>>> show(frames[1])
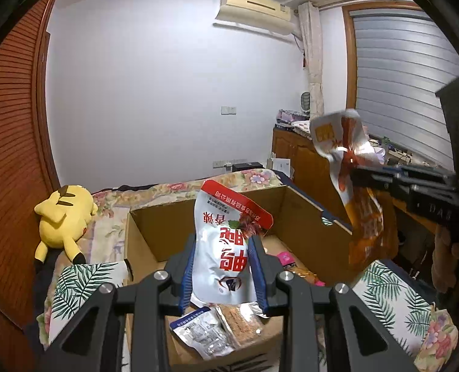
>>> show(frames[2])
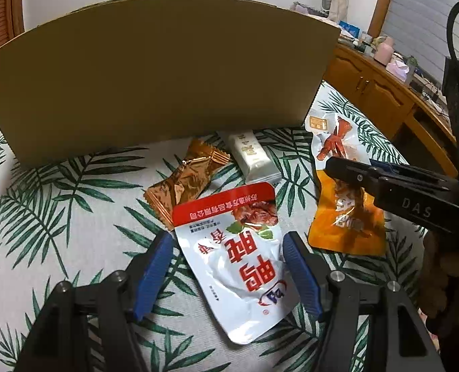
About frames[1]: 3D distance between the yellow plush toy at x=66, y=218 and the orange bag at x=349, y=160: 37.0 in
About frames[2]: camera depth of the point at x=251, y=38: 4.7 in
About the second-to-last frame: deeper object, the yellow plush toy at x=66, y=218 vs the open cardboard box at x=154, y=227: The yellow plush toy
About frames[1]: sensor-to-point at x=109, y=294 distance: 2.3 in
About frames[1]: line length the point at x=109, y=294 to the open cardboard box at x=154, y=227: 9.9 in
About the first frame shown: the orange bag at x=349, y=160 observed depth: 6.0 in
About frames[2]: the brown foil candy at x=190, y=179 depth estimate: 5.4 in
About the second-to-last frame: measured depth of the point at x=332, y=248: 10.6 in
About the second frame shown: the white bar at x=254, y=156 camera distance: 6.3 in
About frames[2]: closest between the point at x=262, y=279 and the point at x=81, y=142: The point at x=262, y=279
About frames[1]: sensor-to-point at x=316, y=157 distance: 63.4 in
